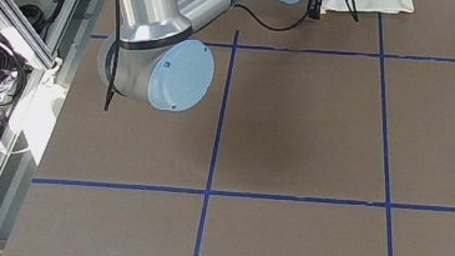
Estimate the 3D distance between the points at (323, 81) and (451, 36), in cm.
38.8
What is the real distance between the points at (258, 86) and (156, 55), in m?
0.51
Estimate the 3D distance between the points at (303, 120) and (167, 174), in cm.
33.7
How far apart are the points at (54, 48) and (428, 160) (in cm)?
181.5
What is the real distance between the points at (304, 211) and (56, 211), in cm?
53.5
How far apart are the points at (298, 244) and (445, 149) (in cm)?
40.6
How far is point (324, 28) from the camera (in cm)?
128.9
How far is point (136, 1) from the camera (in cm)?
67.9
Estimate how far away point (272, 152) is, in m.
1.07
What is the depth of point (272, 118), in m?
1.12
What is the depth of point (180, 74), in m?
0.70
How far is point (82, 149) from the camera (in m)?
1.07
